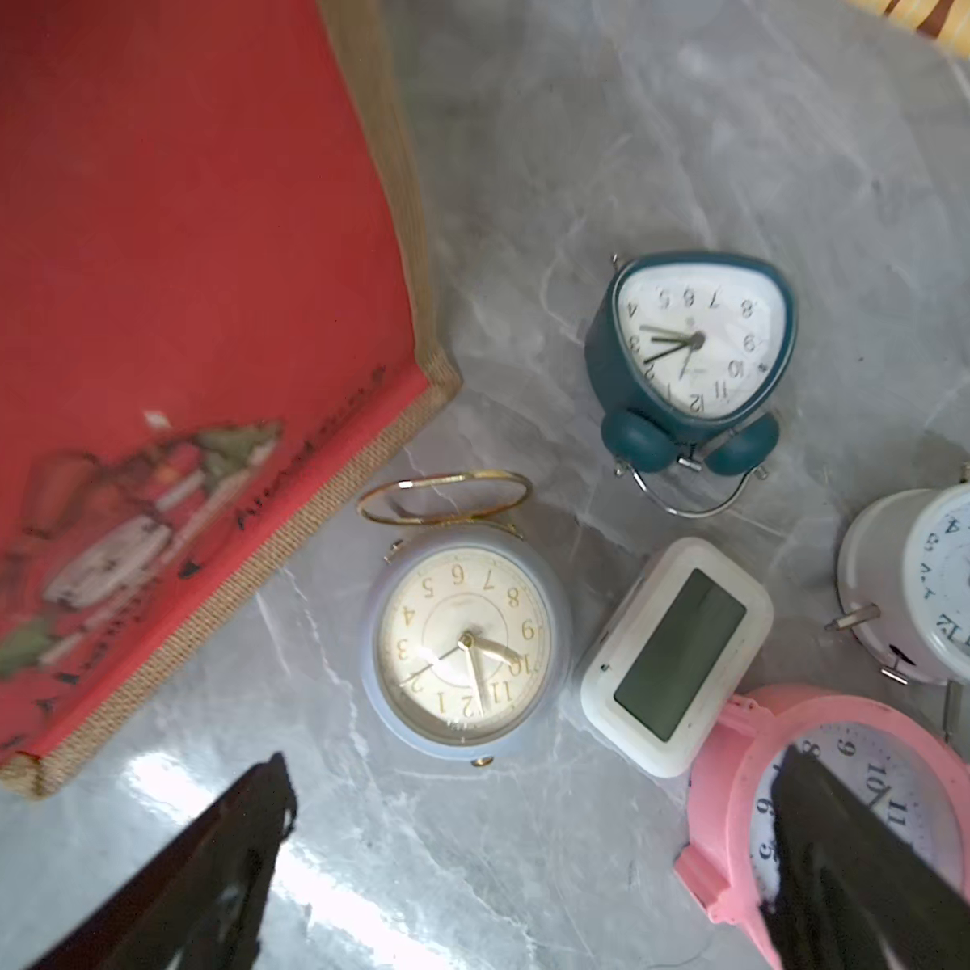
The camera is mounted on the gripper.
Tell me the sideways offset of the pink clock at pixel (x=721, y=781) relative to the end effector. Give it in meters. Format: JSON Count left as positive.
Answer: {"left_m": -0.081}
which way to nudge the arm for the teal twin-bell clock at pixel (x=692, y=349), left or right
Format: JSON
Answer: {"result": "right"}
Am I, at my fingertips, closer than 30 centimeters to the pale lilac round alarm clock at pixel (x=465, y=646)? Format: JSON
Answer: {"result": true}
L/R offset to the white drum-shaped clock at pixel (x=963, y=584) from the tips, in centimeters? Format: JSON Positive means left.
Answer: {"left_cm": -19.4}
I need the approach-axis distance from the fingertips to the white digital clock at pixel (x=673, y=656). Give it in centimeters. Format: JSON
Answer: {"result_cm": 11.5}
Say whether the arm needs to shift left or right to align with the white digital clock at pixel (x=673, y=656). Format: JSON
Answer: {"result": "right"}
